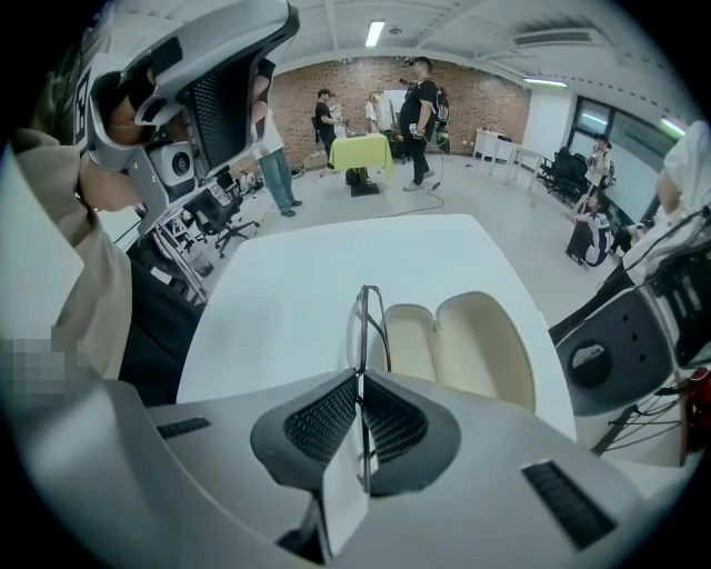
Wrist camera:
Measured from the camera, the farther of point (x=433, y=363) and the table at pixel (x=300, y=278) is the table at pixel (x=300, y=278).
Measured from the camera, the farther of point (x=383, y=207) and point (x=279, y=371) is point (x=383, y=207).
Measured from the camera, the farther of point (x=419, y=198) and point (x=441, y=169) is point (x=441, y=169).
Measured from the camera, the farther of point (x=340, y=193) and point (x=418, y=261) is point (x=340, y=193).
The segment joining the table at pixel (x=300, y=278) and point (x=441, y=169) has a length of 3661 mm.
